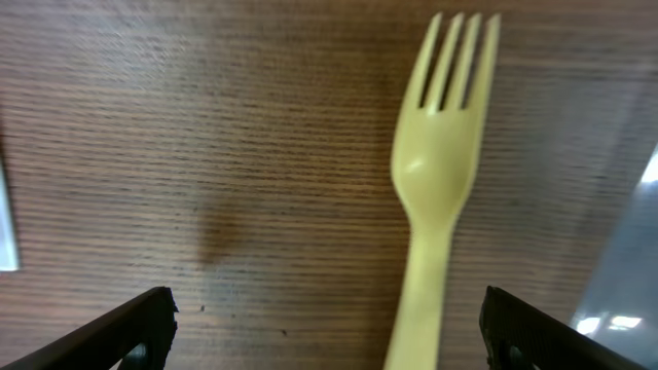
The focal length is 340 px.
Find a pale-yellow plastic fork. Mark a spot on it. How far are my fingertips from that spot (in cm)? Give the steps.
Where the fingertips would meet: pixel (325, 303), depth ≈ 9.5 cm
Pale-yellow plastic fork: pixel (439, 130), depth ≈ 9.9 cm
Forward = object depth - fingertip depth = 9.9 - 9.5 = 0.4 cm
Right of the fingertips ≈ 3.4 cm
Down from the fingertips ≈ -5.0 cm
Total distance = sqrt(forward^2 + right^2 + down^2) = sqrt(0.4^2 + 3.4^2 + (-5.0)^2) = 6.1 cm
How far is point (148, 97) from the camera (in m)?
0.096
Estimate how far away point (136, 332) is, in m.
0.077
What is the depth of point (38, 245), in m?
0.108
